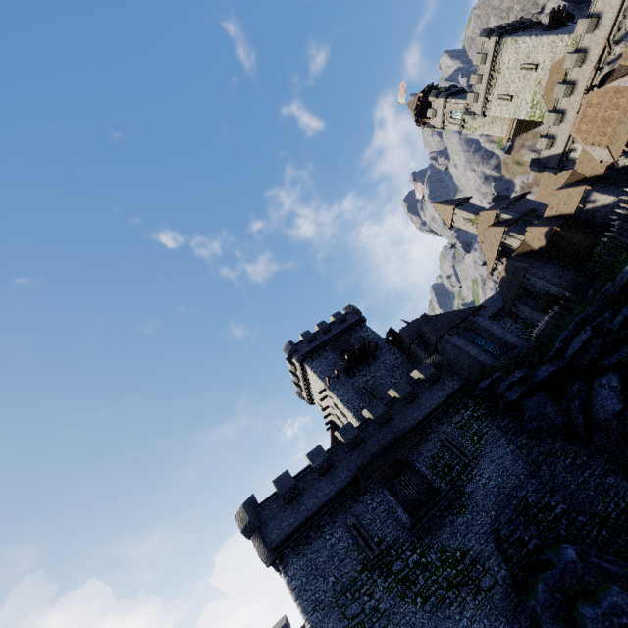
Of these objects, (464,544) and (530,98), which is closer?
(464,544)

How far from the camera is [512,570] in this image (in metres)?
18.3

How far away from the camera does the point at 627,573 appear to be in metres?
16.3

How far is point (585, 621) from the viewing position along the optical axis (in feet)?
46.9

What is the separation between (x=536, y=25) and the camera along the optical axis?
48812 millimetres

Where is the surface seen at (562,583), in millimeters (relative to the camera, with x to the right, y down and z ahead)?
(12663, 13712, 15984)

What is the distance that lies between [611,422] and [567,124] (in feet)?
129

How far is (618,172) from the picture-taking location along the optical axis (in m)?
30.1

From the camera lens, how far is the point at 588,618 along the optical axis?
1426 centimetres

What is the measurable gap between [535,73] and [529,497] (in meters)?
55.2

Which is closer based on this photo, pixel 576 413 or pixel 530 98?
pixel 576 413

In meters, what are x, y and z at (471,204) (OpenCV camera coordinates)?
(25.06, -17.41, 49.97)

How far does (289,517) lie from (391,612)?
25.1ft

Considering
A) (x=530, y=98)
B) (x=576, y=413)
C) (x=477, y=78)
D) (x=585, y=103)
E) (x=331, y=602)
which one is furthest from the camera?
(x=477, y=78)

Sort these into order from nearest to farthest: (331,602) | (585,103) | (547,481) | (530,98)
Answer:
1. (331,602)
2. (547,481)
3. (585,103)
4. (530,98)

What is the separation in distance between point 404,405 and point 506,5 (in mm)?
105928

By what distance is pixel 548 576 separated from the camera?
1633 centimetres

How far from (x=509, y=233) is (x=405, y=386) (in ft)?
83.8

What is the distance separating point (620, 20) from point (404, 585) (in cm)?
5605

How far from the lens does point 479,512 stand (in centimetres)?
2061

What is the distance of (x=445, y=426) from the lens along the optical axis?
81.8ft

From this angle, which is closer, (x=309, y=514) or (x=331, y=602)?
(x=331, y=602)

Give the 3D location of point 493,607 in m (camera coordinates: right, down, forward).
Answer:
(9.94, 16.31, 17.42)
